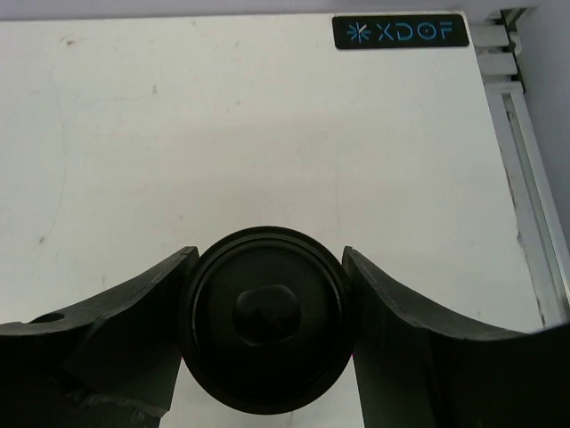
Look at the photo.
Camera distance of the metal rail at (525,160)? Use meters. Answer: Seen from the camera, the metal rail at (525,160) lies at a depth of 0.28 meters.
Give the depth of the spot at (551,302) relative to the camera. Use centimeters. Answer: The camera is separated from the spot at (551,302) by 24 centimeters.
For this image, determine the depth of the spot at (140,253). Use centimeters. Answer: The spot at (140,253) has a depth from the camera of 23 centimeters.
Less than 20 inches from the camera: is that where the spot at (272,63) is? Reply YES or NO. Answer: YES
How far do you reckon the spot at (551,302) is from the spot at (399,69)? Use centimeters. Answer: The Euclidean distance from the spot at (551,302) to the spot at (399,69) measures 20 centimeters.
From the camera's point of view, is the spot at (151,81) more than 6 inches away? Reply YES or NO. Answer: YES
